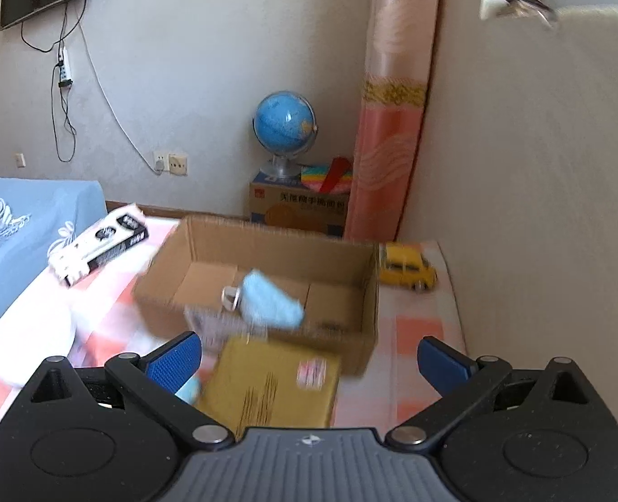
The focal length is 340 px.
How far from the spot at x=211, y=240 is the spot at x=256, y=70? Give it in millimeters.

931 mm

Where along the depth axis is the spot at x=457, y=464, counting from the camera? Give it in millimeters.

45 mm

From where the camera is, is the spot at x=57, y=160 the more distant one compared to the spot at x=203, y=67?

Yes

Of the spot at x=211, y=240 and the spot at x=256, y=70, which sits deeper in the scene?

The spot at x=256, y=70

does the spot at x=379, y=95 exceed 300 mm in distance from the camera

Yes

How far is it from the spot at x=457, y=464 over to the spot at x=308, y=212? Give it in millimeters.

1050 mm

